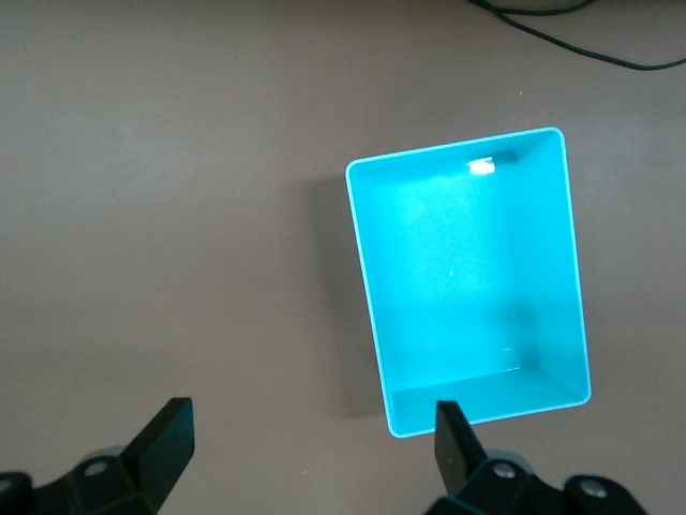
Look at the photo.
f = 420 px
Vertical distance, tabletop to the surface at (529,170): 1.4 in
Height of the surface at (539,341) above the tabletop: 0.9 in
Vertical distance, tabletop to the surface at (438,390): 0.7 in
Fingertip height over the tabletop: 15.5 in
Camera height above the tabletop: 21.7 in
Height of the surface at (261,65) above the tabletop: 0.0 in
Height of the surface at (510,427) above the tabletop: 0.0 in
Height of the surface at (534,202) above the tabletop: 1.7 in
